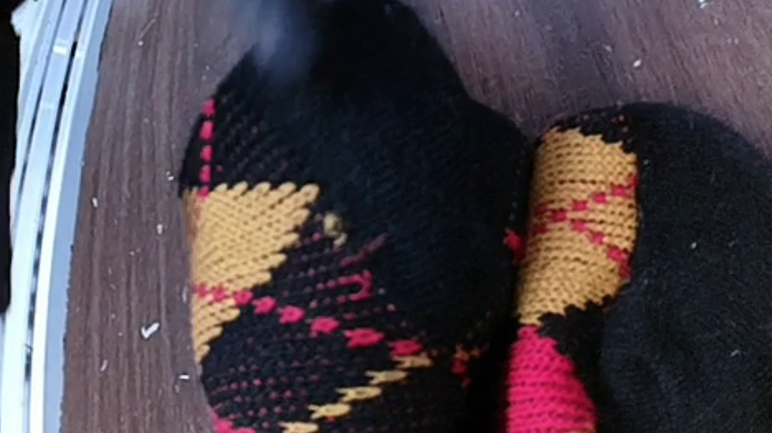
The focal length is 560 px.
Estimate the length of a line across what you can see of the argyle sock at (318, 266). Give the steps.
Physical size ≈ 4.5 cm
Endpoints: (192, 266), (511, 266)
Size in the image = 511 - 192 = 319 px
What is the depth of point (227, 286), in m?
0.071
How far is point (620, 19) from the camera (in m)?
0.107
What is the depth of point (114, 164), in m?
0.197
